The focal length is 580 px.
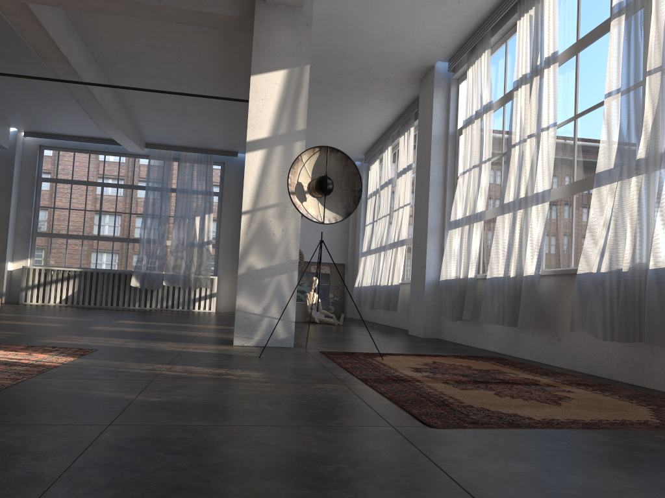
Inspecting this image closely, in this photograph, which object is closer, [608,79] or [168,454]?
[168,454]

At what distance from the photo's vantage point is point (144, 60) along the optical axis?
8.77m

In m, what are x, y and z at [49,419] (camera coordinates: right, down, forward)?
(-1.18, 0.60, 2.20)

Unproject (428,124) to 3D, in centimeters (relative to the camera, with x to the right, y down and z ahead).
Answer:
(106, -202, 850)

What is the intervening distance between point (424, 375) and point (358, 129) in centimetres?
852

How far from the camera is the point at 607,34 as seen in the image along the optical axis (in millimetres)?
4910

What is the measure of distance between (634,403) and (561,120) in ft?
10.4

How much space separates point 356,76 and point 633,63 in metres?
5.30

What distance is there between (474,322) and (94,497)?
5.94 meters

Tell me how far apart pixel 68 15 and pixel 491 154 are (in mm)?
5711

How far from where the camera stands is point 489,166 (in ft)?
22.5

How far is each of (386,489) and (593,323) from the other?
312cm

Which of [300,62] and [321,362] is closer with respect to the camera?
[321,362]

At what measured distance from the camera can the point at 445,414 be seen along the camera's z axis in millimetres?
2685

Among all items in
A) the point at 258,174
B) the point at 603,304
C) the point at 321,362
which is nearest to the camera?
the point at 603,304

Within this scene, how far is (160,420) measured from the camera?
227cm

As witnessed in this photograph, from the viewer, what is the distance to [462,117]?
321 inches

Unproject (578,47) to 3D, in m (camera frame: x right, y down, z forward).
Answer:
(2.05, -1.98, 5.32)

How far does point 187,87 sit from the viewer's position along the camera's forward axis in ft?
32.3

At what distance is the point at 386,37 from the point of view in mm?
7575

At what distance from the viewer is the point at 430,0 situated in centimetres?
660

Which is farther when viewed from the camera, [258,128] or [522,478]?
[258,128]

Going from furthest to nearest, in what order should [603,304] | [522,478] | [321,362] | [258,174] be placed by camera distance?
[258,174] → [321,362] → [603,304] → [522,478]
